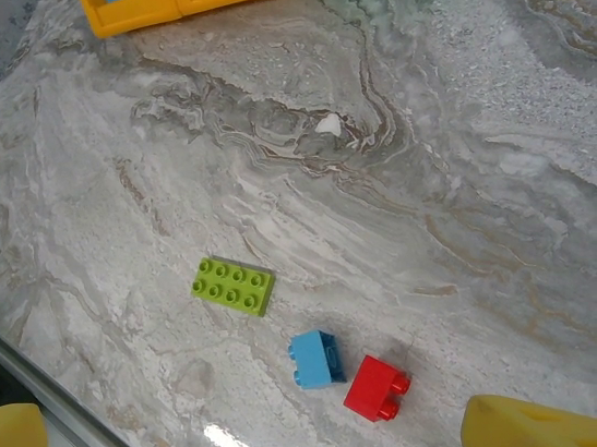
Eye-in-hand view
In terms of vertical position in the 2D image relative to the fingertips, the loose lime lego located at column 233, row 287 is further up.
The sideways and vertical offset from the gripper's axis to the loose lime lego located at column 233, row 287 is 0.5in to the left and 3.3in down.
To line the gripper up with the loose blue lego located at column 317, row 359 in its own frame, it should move 1.6in to the right and 3.6in down.
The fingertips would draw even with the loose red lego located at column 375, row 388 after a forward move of 4.4in.
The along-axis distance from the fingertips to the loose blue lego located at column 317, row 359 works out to 5.3in.
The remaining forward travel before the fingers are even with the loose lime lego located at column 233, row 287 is 8.3in.
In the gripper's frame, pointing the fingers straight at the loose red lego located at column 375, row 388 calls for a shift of 2.7in to the right and 3.6in down.
